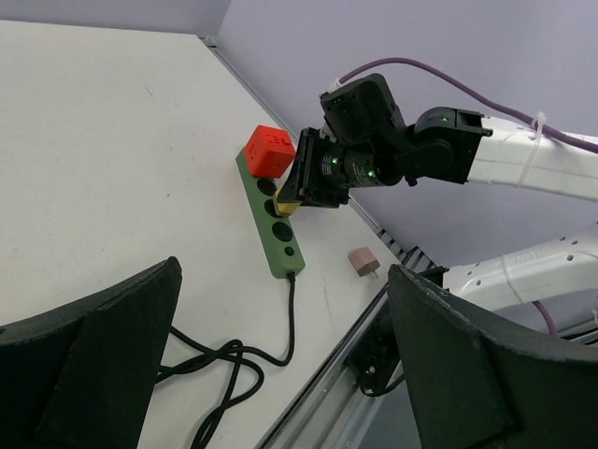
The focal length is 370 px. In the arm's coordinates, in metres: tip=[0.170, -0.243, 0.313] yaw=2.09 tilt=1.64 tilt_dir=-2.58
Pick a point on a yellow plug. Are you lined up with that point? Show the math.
Yellow plug: at (285, 210)
Spot straight below the gripper: (118, 437)
Gap right in the picture ~ 0.128 m
Gap up in the picture ~ 0.323 m
Picture right, in the arm's axes = (cos(yaw), sin(yaw)) = (cos(2.09), sin(2.09)) = (-0.496, 0.868)
Picture up, in the arm's axes = (-sin(yaw), cos(yaw)) = (-0.868, -0.496)
Move = gap right * picture right + gap up * picture up = 0.128 * (-0.496, 0.868) + 0.323 * (-0.868, -0.496) = (-0.344, -0.049) m
Goal = tip + move = (0.170, -0.243) + (-0.344, -0.049) = (-0.174, -0.292) m
Distance to move = sqrt((-0.344)**2 + (-0.049)**2) = 0.347 m
Lined up (within 0.02 m)? 0.347 >= 0.02, so no
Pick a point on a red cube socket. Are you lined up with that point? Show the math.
Red cube socket: at (268, 150)
Spot straight below the gripper: (118, 437)
Gap right in the picture ~ 0.070 m
Gap up in the picture ~ 0.389 m
Picture right, in the arm's axes = (cos(yaw), sin(yaw)) = (cos(2.09), sin(2.09)) = (-0.496, 0.868)
Picture up, in the arm's axes = (-sin(yaw), cos(yaw)) = (-0.868, -0.496)
Move = gap right * picture right + gap up * picture up = 0.070 * (-0.496, 0.868) + 0.389 * (-0.868, -0.496) = (-0.372, -0.132) m
Goal = tip + move = (0.170, -0.243) + (-0.372, -0.132) = (-0.202, -0.375) m
Distance to move = sqrt((-0.372)**2 + (-0.132)**2) = 0.395 m
Lined up (within 0.02 m)? 0.395 >= 0.02, so no
